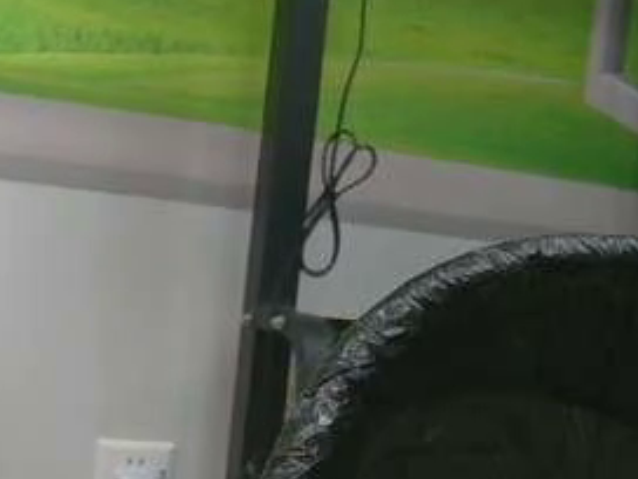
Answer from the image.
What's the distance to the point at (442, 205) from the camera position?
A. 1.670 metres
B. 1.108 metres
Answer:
B
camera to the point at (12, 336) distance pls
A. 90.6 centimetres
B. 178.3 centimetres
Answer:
A
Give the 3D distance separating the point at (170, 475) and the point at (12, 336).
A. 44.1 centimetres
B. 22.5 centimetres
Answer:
B
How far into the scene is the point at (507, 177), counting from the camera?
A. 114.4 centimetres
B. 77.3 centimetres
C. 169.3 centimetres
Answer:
A
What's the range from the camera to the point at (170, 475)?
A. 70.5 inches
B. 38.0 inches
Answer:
B
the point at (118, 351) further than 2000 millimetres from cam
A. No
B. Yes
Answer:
A
